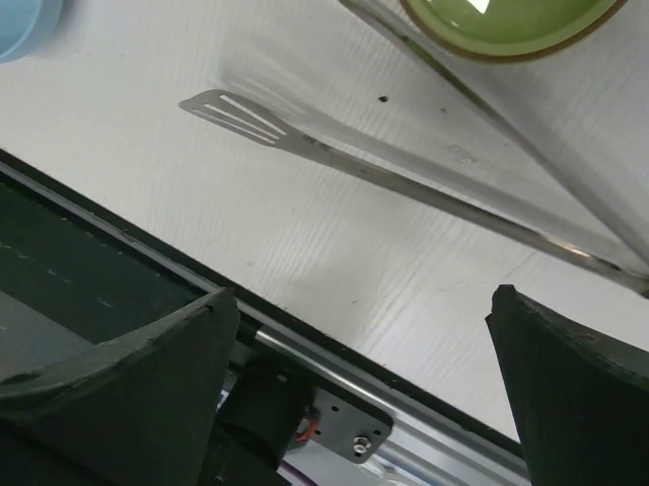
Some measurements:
**What's the depth of point (x=79, y=44) in this frame? Give it in m. Answer in JSON.**
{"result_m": 0.283}

**For this image, determine the depth of point (x=240, y=336). Give it in m. Answer in JSON.**
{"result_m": 0.354}

**Estimate the camera's range to point (x=627, y=159). Give it in m. Answer in JSON.**
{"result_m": 0.197}

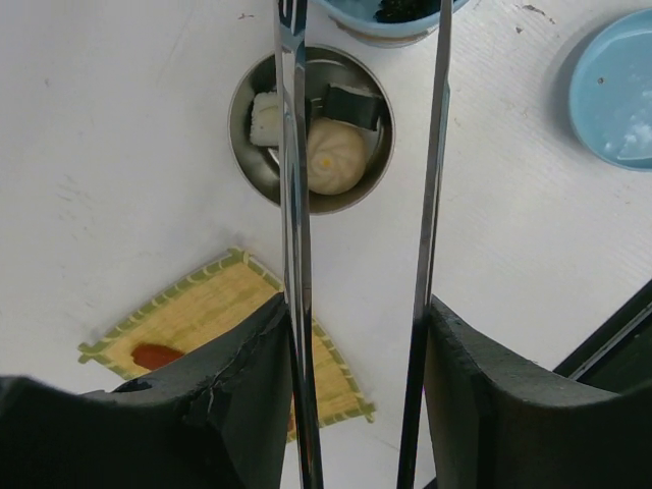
**What's the depth of point (x=140, y=160) in this frame? Give it in m. Answer in JSON.**
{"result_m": 0.395}

**For this image, determine the depth of point (x=114, y=25). Give it in m. Answer in JSON.**
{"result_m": 0.356}

**Estimate the camera's range to point (x=246, y=323). Give it in m. Answer in JSON.**
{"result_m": 0.114}

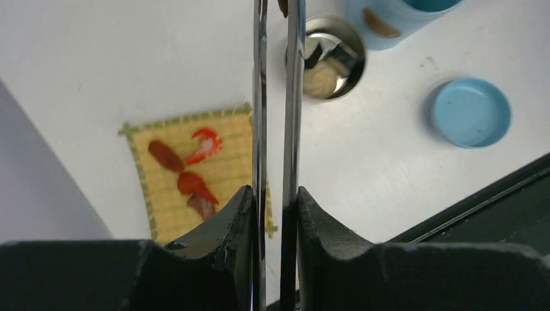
**What's the depth of point (x=464, y=126) in this frame? Give it in m. Answer in JSON.**
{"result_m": 0.441}

**For this image, determine the depth of point (x=184, y=72). Give it in m. Answer in JSON.**
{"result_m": 0.448}

**Estimate the camera's range to point (x=305, y=219). Give it in m. Answer in JSON.**
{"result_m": 0.097}

